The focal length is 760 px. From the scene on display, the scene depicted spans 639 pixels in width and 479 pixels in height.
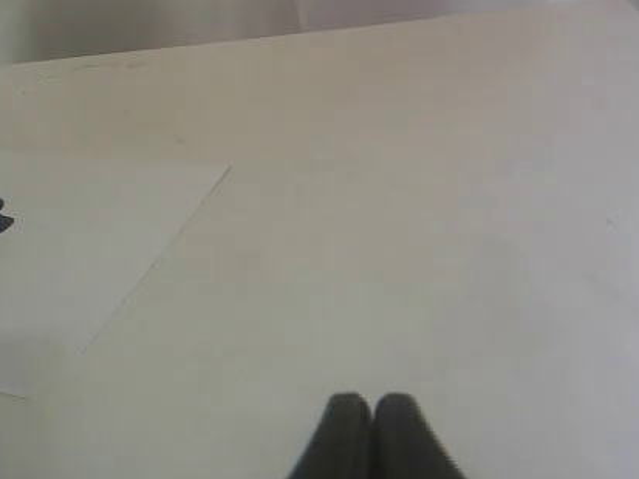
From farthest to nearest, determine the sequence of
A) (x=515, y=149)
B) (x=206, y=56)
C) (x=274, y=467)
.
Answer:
(x=206, y=56) > (x=515, y=149) > (x=274, y=467)

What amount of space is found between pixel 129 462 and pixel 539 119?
352 mm

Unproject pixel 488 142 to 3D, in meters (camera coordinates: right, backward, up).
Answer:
(0.112, -0.503, 0.064)

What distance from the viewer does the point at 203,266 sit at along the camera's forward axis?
1.399ft

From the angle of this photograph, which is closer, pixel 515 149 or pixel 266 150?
pixel 515 149

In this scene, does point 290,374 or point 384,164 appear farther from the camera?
point 384,164

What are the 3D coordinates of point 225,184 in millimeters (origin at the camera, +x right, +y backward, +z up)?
(-61, -498, 36)

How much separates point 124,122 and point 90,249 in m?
0.169

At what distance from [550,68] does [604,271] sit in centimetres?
25.4

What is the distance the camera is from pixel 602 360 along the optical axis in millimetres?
332

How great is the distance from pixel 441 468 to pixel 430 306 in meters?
0.286

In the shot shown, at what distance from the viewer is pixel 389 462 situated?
0.095 m

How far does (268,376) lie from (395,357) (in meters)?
0.059

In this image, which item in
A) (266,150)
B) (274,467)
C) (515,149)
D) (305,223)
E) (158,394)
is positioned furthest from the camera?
(266,150)

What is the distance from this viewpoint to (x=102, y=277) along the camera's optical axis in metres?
0.430

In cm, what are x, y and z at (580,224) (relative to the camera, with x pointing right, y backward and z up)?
(14.4, -41.6, 0.8)

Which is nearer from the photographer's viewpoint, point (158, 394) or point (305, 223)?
point (158, 394)

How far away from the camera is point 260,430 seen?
1.066ft

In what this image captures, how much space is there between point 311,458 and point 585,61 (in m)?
0.559

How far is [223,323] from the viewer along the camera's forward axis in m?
0.385

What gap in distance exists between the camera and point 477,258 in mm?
403

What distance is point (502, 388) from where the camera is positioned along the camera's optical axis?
0.326 m

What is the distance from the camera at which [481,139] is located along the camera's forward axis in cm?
50.7
